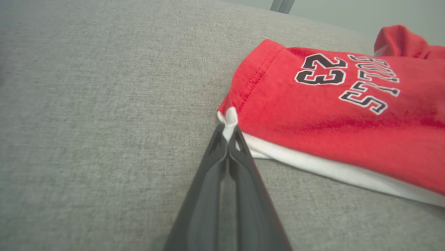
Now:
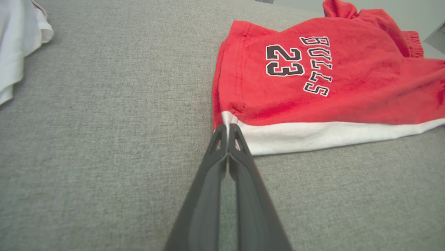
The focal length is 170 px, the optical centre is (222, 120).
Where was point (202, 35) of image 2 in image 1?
[210, 73]
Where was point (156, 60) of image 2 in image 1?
[135, 123]
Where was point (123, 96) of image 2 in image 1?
[72, 204]
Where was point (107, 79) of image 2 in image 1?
[52, 165]
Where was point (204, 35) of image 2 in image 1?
[213, 73]
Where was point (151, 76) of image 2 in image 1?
[123, 156]
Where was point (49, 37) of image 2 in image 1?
out of view
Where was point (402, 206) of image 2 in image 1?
out of view
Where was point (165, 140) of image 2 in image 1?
moved
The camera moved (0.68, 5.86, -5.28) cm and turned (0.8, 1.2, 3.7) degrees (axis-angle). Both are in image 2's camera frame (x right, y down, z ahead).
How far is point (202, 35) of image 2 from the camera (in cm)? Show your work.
Same point in image 1: (210, 73)
Lens distortion: small
With the camera's turn undone = (210, 73) rotated by (-0.8, -1.2, -3.7) degrees = (204, 76)
Shift in y = 76 − 35 = 41 px
Pixels from centre = 76 − 120 = -44 px
Depth = (focal length × move down − pixels from centre × move ahead) / shift = (170 × 5.86 − (-44) × (-5.28)) / 41 = (996.2 − 232.32) / 41 = 763.88 / 41 = 18.6 cm
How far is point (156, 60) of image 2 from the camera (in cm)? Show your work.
Same point in image 1: (135, 123)
Lens distortion: small
With the camera's turn undone = (135, 123) rotated by (-0.8, -1.2, -3.7) degrees = (131, 131)
Shift in y = 131 − 60 = 71 px
Pixels from centre = 131 − 120 = 11 px
Depth = (focal length × move down − pixels from centre × move ahead) / shift = (170 × 5.86 − 11 × (-5.28)) / 71 = (996.2 − (-58.08)) / 71 = 1054.28 / 71 = 14.8 cm
